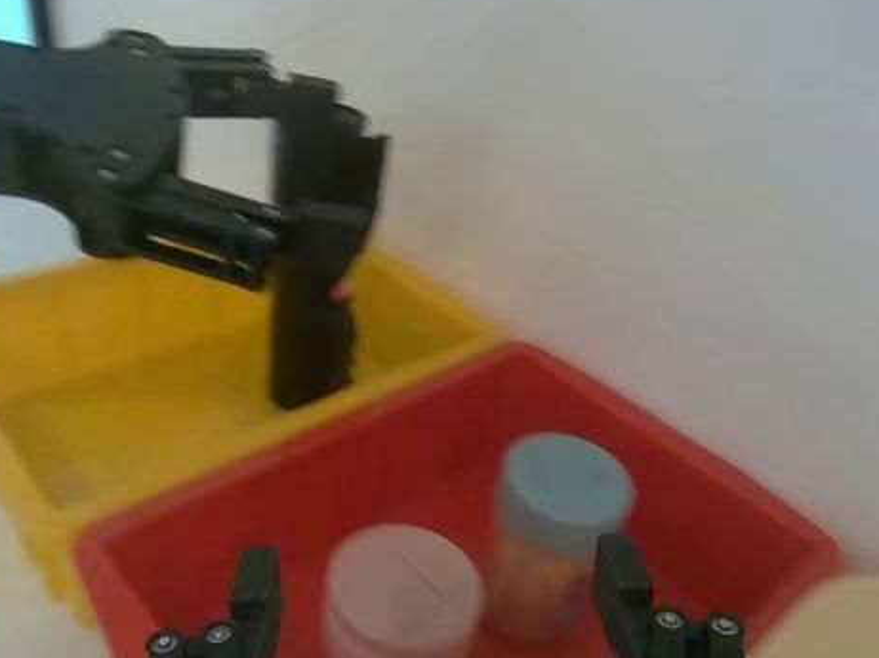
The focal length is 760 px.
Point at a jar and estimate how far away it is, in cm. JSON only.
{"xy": [565, 493], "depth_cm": 28.6}
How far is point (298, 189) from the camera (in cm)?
34.2
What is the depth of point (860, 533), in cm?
31.2
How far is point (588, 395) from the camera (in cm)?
36.4
